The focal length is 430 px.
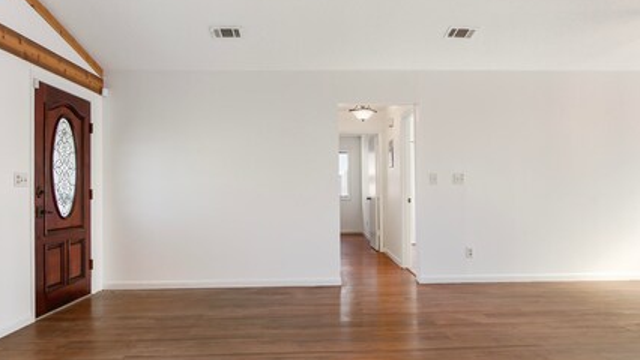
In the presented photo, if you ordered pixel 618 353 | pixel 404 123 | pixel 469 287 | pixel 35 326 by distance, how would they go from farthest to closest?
pixel 404 123 → pixel 469 287 → pixel 35 326 → pixel 618 353

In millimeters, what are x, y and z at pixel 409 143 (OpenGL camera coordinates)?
(1211, 498, -5724)

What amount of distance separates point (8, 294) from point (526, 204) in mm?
5192

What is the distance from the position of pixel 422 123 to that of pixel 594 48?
1.94 meters

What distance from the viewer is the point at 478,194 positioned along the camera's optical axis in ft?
16.2

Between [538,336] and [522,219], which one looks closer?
[538,336]

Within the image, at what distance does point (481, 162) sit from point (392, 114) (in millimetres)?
1919

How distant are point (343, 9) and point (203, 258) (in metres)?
3.08

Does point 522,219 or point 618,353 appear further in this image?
point 522,219

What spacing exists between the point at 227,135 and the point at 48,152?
173cm

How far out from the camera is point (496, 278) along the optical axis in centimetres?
495

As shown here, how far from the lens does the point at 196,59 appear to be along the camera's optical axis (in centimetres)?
469

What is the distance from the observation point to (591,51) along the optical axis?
4539 mm

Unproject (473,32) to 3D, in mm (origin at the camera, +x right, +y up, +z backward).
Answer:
(1536, 1474, -4194)

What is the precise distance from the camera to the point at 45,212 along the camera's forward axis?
3.98m

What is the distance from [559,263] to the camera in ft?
16.3

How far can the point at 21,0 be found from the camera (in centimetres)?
354

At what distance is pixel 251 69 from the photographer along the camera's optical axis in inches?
192

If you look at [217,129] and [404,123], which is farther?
[404,123]

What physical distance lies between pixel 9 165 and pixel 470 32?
14.2 ft

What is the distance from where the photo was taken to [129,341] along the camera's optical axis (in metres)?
3.24

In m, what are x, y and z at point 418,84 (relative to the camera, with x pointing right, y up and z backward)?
(1.16, 1.12, -4.95)

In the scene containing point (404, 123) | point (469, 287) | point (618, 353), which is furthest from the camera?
point (404, 123)
